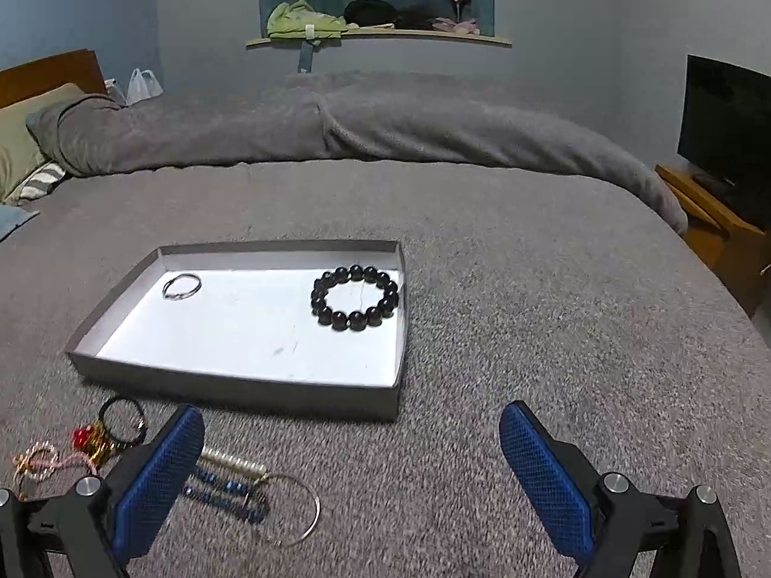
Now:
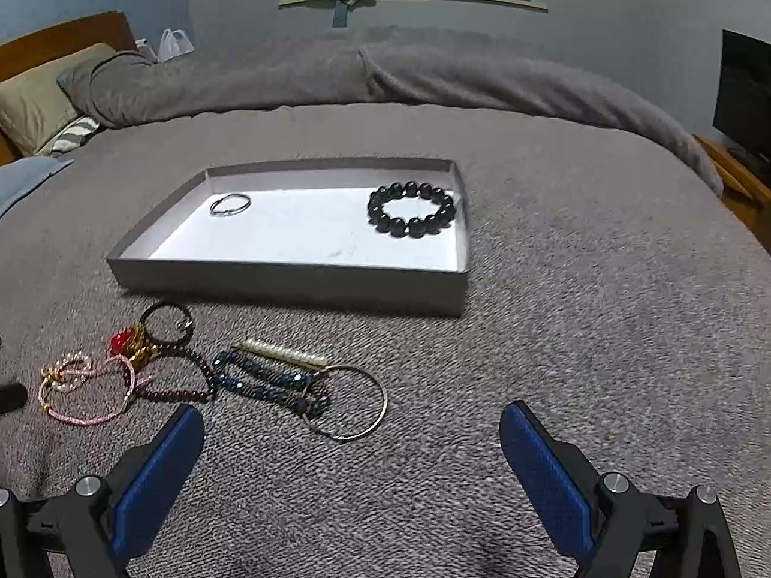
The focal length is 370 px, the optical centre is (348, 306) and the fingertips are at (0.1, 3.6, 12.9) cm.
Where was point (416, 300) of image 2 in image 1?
[349, 408]
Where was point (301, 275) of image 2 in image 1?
[242, 386]
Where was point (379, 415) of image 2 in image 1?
[312, 523]
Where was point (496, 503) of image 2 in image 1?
out of view
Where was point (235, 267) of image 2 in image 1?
[179, 375]
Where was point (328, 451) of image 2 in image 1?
[267, 554]
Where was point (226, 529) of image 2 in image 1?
out of view
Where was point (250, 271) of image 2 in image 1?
[196, 380]
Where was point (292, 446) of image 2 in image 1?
[236, 549]
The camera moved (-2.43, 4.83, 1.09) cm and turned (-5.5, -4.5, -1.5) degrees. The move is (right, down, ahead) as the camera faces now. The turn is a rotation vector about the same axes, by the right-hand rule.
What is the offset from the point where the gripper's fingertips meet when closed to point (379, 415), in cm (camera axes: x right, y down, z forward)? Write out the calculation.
Match in image 1: (312, 523)
Lens distortion: too large to triangulate
Estimated depth ~ 18.5 cm
Right of the camera ~ 1.6 cm
Down from the camera ~ 5.6 cm
From the fingertips = (right, down, depth) - fingertips = (1.6, 5.6, 18.5) - (0.1, 3.6, 12.9) = (1.5, 2.0, 5.6) cm
Between the fingers? no
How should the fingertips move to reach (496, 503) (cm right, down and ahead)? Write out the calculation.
Match in image 1: out of view, so can't triangulate
Estimated depth ~ 14.6 cm
Right of the camera ~ 7.0 cm
Down from the camera ~ 9.3 cm
From the fingertips = (right, down, depth) - fingertips = (7.0, 9.3, 14.6) - (0.1, 3.6, 12.9) = (6.9, 5.7, 1.7) cm
Between the fingers? no
